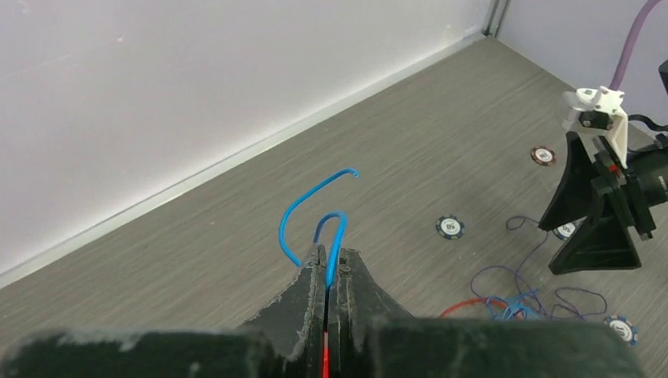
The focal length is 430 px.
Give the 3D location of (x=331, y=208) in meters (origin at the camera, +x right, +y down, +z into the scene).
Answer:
(-0.003, 0.029, 0.631)

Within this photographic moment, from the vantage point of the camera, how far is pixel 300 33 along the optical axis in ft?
2.075

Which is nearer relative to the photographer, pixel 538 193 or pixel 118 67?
pixel 118 67

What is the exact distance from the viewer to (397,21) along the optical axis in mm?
745

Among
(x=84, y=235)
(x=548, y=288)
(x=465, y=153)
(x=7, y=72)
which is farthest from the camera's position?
(x=465, y=153)

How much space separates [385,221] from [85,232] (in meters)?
0.420

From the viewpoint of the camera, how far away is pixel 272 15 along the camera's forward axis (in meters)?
0.583

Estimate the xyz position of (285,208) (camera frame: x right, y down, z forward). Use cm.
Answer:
(-7.0, 2.9, 63.0)

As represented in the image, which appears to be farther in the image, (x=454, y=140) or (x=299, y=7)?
(x=454, y=140)

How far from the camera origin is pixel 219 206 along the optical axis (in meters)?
0.633

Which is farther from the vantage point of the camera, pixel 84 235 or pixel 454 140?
pixel 454 140

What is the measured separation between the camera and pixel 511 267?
22.61 inches

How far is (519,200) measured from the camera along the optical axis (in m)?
0.643

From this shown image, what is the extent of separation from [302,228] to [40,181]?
32.9 cm

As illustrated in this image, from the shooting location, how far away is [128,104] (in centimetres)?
53.6

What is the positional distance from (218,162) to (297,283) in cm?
60.4

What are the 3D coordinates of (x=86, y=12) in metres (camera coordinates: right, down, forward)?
(-0.251, -0.179, 0.445)

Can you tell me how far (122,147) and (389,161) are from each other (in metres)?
0.383

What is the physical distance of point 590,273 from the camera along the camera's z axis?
56.8cm

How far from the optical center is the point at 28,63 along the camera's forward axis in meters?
0.443

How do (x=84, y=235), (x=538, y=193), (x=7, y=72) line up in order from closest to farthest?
(x=7, y=72), (x=84, y=235), (x=538, y=193)

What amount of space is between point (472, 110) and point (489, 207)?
20.8 centimetres

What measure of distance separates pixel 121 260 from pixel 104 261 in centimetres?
2.2
